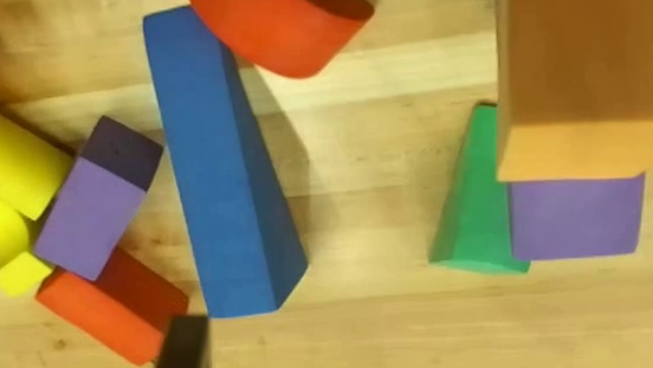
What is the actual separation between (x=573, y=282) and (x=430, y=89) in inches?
5.77

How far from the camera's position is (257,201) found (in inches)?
16.19

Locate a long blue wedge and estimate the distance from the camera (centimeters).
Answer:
[221, 169], 40.5 centimeters

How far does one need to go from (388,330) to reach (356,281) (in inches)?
1.77

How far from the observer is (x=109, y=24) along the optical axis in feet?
1.332

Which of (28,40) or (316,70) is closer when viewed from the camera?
(316,70)

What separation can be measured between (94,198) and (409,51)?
168 mm

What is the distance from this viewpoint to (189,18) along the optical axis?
1.296 ft

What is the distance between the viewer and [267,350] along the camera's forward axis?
1.767ft

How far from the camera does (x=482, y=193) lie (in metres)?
0.403

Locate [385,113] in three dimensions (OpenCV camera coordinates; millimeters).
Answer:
(28, -34, 422)

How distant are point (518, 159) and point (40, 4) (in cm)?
28.1

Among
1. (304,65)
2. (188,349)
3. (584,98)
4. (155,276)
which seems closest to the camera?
(188,349)

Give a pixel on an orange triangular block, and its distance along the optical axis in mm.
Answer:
(599, 5), 183 mm

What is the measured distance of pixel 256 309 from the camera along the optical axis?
1.372ft

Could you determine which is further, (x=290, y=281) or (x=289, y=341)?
(x=289, y=341)

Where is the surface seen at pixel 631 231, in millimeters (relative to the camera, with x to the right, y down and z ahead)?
(89, 14, 259)

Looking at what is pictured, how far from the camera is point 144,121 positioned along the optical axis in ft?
1.438

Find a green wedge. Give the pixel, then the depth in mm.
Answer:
[478, 215], 402 mm

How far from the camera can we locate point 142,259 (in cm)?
49.9
